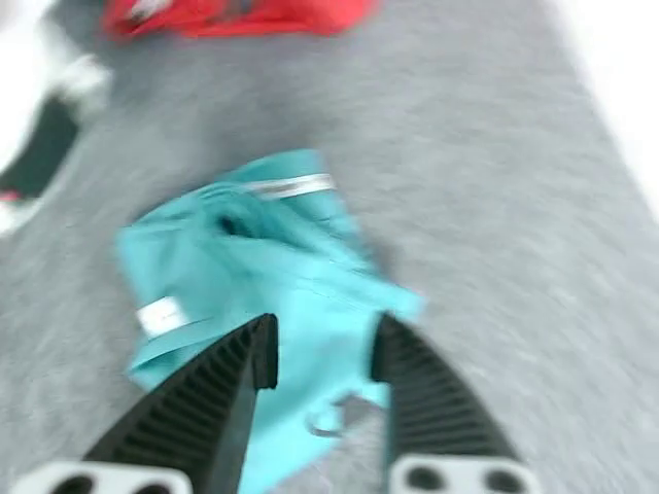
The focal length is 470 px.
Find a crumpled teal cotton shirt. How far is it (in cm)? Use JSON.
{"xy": [257, 236], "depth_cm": 26.5}
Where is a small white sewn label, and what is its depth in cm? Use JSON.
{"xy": [160, 314], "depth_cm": 25.2}
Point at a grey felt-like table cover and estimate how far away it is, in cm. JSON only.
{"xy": [495, 205], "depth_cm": 35.9}
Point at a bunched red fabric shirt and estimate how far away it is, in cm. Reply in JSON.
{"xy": [236, 15], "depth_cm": 32.6}
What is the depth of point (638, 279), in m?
0.37
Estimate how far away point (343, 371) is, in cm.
26.8
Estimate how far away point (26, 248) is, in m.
0.27
